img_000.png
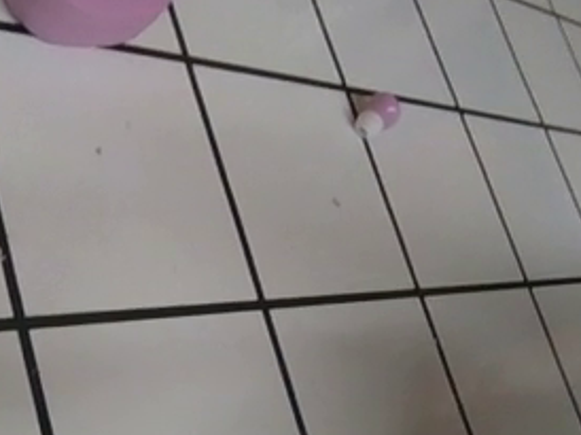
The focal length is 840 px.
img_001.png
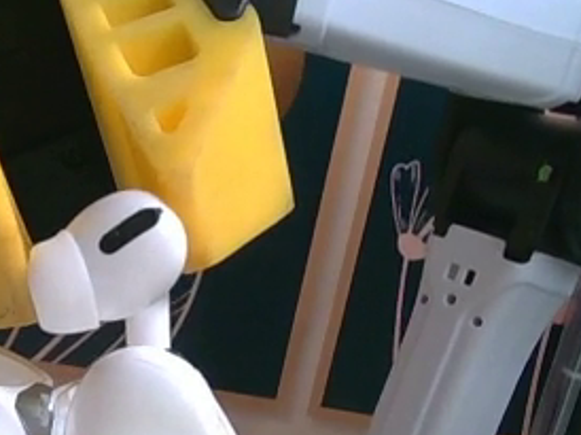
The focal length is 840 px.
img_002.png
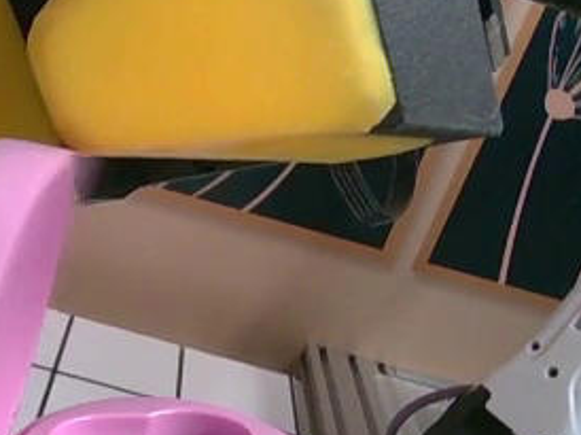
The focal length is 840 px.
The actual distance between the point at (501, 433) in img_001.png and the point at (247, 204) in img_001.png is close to 76.6 centimeters.
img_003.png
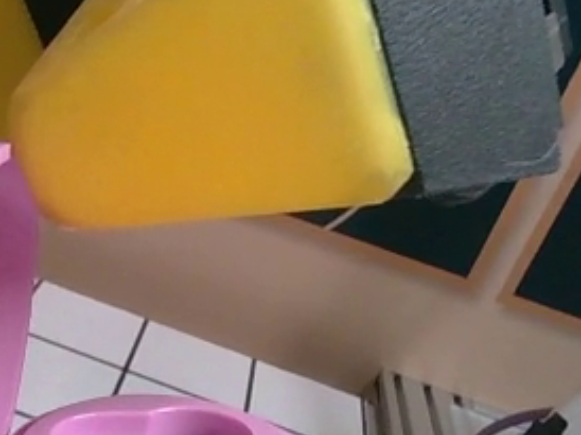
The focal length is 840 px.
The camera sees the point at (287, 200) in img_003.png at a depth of 8.8 centimeters.
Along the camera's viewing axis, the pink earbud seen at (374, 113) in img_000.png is 39.0 centimeters out.
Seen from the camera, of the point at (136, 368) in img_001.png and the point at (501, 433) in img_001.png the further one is the point at (501, 433) in img_001.png.
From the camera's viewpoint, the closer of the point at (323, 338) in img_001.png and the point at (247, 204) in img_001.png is the point at (247, 204) in img_001.png.
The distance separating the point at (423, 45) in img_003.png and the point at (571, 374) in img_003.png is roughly 77.5 centimeters.
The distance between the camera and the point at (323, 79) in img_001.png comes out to 74.2 centimeters.
